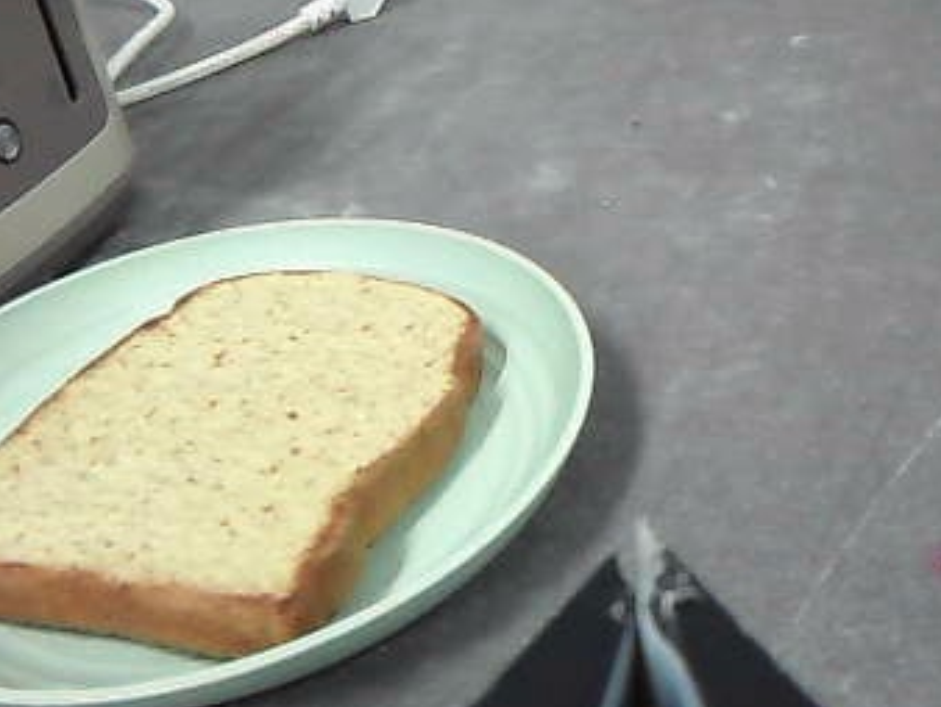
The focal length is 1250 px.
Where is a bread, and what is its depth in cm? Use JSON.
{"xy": [196, 494], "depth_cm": 30.3}
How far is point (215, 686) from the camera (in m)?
0.253
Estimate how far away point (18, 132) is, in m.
0.398
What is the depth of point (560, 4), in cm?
64.1
